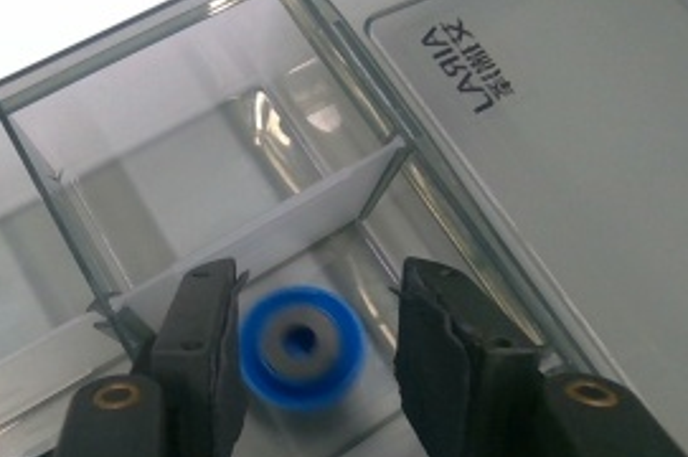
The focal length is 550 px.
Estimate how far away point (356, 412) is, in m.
0.134
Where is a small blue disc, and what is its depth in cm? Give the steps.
Location: (300, 338)
Opposite edges: (302, 288), (302, 410)
Apparent size = 410 - 288 = 122 px
Actual size ≈ 2.7 cm
Depth = focal length · actual size / apparent size = 550 · 2.7 / 122 = 12.2 cm
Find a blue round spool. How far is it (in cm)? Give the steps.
Location: (295, 394)
Opposite edges: (300, 288), (300, 410)
Apparent size = 410 - 288 = 122 px
Actual size ≈ 2.7 cm
Depth = focal length · actual size / apparent size = 550 · 2.7 / 122 = 12.2 cm
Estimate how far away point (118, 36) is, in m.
0.111
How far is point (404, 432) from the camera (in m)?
0.133
